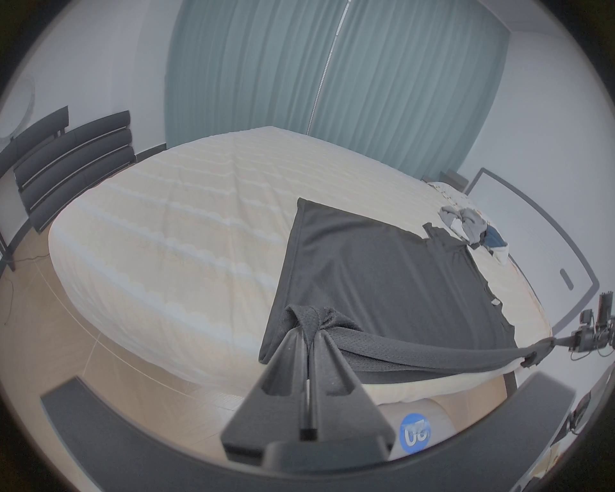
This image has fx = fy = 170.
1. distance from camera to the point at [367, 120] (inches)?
48.2 in
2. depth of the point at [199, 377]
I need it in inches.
6.0 in
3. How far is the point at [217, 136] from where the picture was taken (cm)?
63.0 cm
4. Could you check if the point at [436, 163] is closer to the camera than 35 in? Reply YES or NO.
NO
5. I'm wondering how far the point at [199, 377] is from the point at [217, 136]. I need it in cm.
87.3 cm
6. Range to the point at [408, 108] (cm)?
107.9 cm
